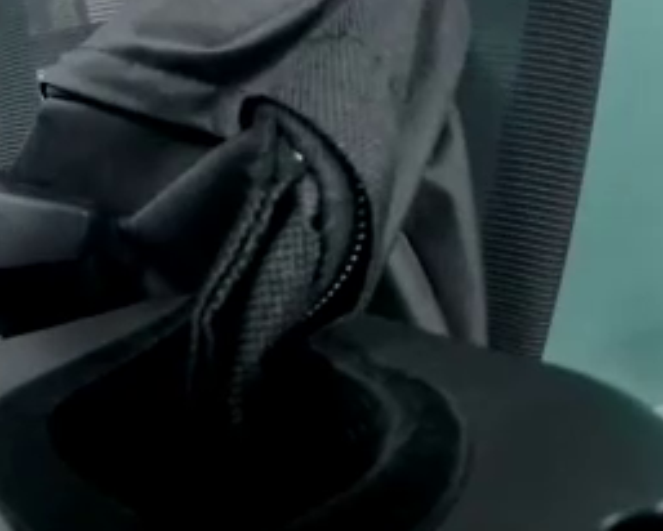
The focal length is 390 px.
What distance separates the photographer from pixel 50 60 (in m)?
0.210

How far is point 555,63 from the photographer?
0.614 feet

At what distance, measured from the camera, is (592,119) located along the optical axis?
19.7 centimetres

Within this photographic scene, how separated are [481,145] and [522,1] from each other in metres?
0.082

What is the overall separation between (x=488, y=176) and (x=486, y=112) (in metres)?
0.036

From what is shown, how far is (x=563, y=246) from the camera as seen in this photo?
0.759 feet

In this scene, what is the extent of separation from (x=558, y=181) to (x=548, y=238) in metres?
0.033

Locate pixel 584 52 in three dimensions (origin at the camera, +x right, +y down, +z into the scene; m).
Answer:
(0.144, -0.099, 0.182)

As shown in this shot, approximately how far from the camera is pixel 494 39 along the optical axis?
18.7cm

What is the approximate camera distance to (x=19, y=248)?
0.115 m

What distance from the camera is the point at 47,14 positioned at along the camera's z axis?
19.3 centimetres

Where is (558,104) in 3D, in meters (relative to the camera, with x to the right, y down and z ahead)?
(0.128, -0.076, 0.197)

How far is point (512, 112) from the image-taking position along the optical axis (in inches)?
8.02

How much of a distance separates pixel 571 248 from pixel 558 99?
8.7 cm

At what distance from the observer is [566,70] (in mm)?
188

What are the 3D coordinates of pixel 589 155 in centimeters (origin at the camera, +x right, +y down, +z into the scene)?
(14.6, -4.9, 20.6)
